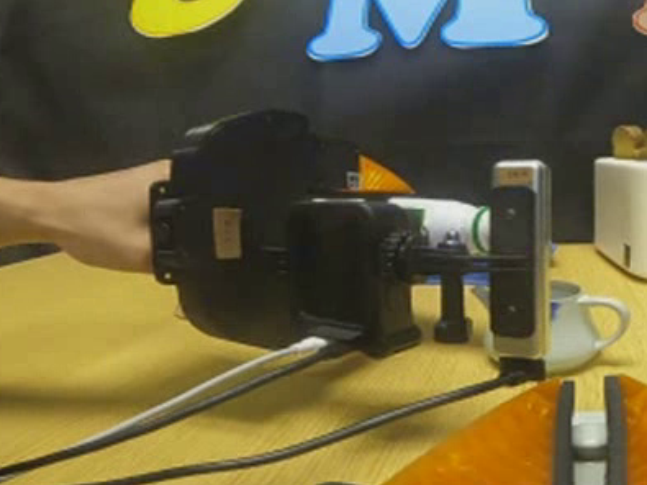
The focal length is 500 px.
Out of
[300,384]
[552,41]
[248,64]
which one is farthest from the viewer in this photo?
[248,64]

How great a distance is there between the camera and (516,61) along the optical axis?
0.62 meters

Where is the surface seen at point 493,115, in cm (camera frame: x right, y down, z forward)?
(23.2, -20.4, 64.7)

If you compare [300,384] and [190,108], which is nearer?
[300,384]

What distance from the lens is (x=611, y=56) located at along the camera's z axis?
56.8 cm

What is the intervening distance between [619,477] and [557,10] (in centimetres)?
71.4

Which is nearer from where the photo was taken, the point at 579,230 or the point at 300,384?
the point at 300,384

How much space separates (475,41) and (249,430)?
2.049 feet

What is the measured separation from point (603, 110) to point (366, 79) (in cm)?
35.4

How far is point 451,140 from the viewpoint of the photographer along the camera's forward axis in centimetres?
67.7

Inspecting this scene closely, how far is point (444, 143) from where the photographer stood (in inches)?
26.82

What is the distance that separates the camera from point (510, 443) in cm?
9.9

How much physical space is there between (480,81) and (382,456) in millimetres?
589

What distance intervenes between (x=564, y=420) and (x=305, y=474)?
0.17m

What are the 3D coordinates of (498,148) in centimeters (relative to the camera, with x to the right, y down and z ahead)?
(24.4, -15.2, 65.6)

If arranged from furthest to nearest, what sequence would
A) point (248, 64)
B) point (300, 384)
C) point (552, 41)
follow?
point (248, 64) → point (552, 41) → point (300, 384)

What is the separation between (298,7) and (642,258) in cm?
66.0

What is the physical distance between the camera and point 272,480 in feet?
0.75

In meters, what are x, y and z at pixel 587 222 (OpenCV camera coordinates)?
(0.380, -0.033, 0.645)

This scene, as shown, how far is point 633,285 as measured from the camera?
455mm

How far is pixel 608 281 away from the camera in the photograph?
47.9 centimetres

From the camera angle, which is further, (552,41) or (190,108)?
(190,108)

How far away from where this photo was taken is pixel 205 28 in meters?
0.79
